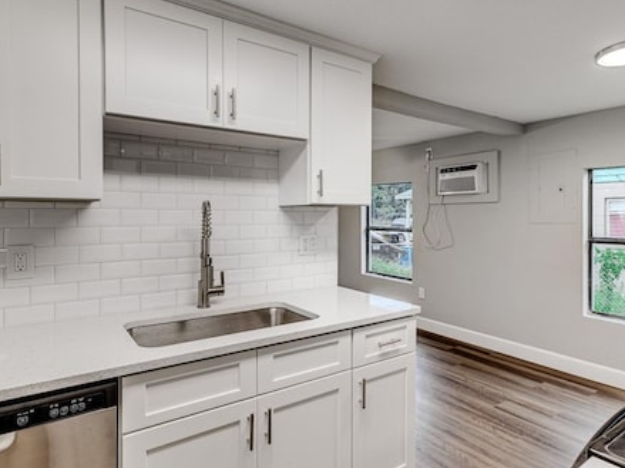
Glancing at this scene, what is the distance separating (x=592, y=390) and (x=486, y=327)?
3.83 feet

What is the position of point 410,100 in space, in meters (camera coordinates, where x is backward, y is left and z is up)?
(-2.99, -0.75, 1.02)

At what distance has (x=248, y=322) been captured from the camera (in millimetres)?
2088

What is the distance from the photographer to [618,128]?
3.17 meters

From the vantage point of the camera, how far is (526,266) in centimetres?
385

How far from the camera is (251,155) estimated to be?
228 cm

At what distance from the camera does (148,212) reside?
198cm

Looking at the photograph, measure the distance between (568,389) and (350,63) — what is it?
10.1 feet

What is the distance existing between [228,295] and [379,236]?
379cm

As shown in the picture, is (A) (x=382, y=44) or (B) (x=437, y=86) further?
(B) (x=437, y=86)

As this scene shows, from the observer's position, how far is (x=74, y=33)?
4.99ft

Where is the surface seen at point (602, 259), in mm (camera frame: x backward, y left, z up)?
(-3387, -2551, -222)

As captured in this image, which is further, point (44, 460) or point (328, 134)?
point (328, 134)

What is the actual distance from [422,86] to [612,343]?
104 inches

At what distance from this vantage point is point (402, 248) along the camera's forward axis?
533 cm

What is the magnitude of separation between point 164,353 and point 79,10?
130 cm

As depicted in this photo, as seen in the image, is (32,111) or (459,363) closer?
(32,111)

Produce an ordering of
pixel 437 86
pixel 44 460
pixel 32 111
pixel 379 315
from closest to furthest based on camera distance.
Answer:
1. pixel 44 460
2. pixel 32 111
3. pixel 379 315
4. pixel 437 86

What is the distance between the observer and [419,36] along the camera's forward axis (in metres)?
2.00

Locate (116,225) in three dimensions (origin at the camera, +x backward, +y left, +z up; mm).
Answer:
(-1893, 899, 42)

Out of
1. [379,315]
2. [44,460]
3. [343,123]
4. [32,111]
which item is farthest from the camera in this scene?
[343,123]

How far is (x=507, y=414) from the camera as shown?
2791 millimetres

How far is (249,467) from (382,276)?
14.0 feet
